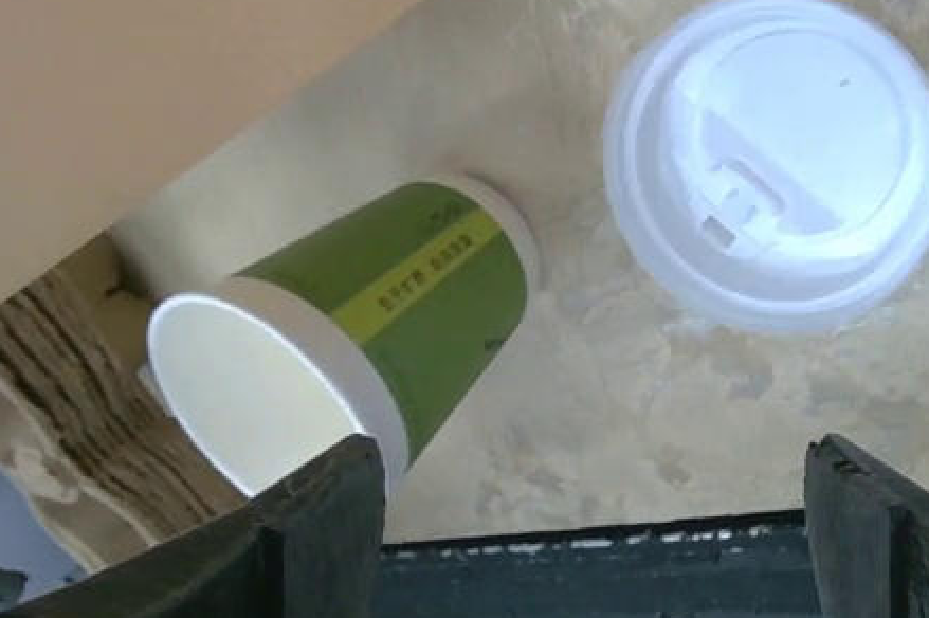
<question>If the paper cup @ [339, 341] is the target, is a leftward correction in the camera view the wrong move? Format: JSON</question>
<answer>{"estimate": "no"}</answer>
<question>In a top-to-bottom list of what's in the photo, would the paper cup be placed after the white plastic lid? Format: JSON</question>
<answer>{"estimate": "yes"}</answer>
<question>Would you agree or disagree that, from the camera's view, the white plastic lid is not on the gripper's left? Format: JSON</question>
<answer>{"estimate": "agree"}</answer>
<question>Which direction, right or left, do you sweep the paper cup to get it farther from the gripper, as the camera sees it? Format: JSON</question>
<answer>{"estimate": "left"}</answer>
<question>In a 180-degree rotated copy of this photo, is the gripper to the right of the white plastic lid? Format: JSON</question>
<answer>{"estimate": "yes"}</answer>
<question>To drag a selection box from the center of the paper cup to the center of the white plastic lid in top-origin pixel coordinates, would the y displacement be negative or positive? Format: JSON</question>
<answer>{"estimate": "negative"}</answer>
